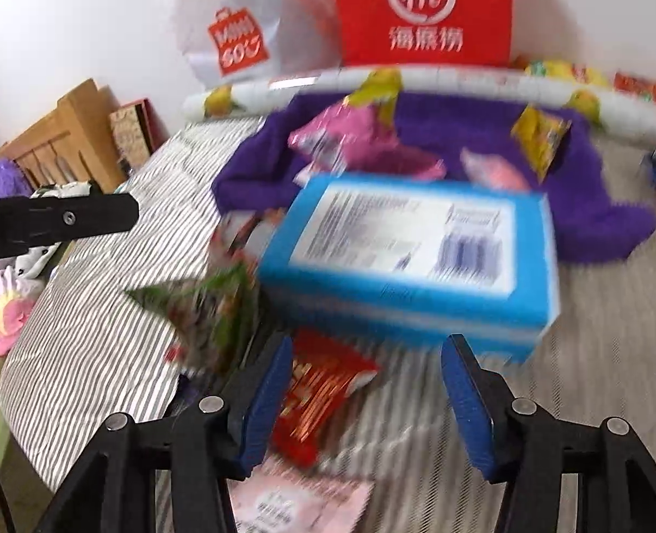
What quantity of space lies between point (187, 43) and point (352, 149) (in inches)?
15.83

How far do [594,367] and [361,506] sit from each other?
0.157m

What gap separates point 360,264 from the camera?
0.544 ft

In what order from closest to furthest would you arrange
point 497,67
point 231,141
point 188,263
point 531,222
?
point 531,222, point 188,263, point 497,67, point 231,141

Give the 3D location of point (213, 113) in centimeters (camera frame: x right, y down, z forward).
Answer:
(-18.2, -23.1, 45.7)

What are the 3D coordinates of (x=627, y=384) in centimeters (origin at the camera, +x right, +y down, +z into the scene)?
(18.1, 7.7, 13.4)

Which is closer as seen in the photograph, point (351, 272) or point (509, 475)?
point (509, 475)

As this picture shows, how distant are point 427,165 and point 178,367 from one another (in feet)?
0.809

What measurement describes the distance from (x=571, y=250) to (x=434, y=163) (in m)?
0.131

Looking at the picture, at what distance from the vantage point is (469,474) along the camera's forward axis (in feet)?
0.447

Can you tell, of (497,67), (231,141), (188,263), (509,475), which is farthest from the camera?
(231,141)

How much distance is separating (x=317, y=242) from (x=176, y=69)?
2.254 feet

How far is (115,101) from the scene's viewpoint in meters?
0.720

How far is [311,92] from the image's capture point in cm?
38.4

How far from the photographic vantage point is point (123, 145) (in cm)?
76.0

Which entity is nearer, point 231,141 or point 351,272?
point 351,272

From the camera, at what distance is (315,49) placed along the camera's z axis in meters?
0.401

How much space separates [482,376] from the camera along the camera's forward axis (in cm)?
8.4

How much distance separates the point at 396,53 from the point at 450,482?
0.459 meters

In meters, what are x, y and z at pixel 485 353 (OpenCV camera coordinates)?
(0.086, 0.050, 0.167)

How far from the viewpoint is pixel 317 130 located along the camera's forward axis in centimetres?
27.0

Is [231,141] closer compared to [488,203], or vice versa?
[488,203]

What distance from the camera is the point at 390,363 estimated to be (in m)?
0.187
